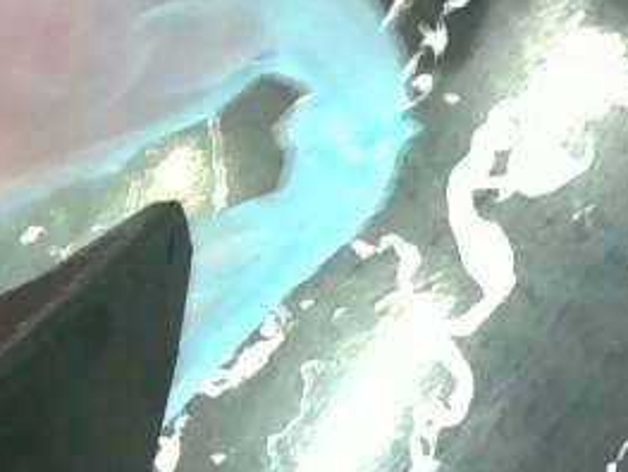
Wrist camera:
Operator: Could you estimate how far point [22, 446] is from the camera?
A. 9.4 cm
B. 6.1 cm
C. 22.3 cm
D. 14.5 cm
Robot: A
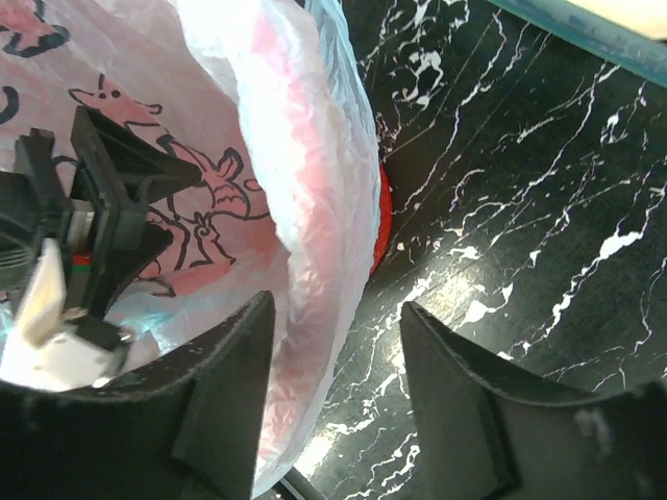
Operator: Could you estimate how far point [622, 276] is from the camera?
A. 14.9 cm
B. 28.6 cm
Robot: B
